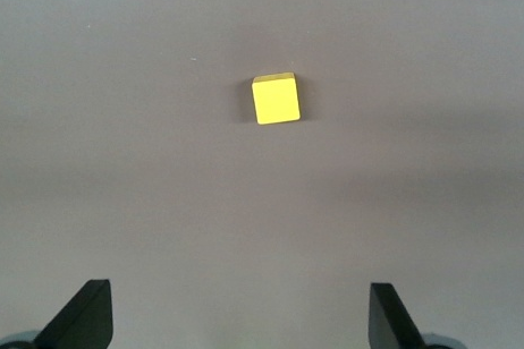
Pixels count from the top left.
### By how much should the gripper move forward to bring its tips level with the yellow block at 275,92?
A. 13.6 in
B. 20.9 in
A

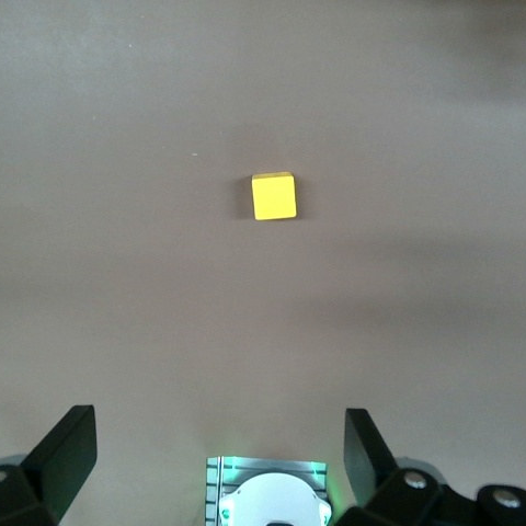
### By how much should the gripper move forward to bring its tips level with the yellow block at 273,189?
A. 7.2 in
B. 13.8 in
B

